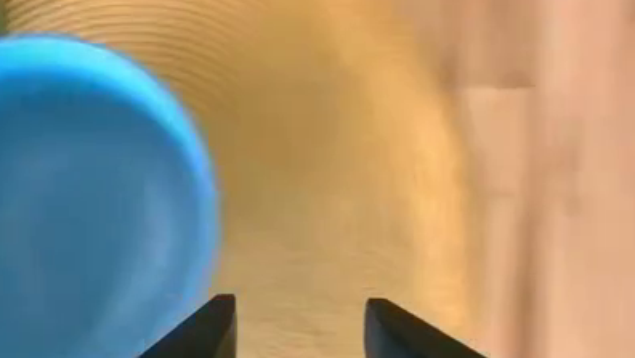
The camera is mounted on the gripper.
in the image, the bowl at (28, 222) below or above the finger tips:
above
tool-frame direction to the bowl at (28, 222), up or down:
down
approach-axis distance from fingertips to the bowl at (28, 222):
141 millimetres
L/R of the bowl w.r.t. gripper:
left
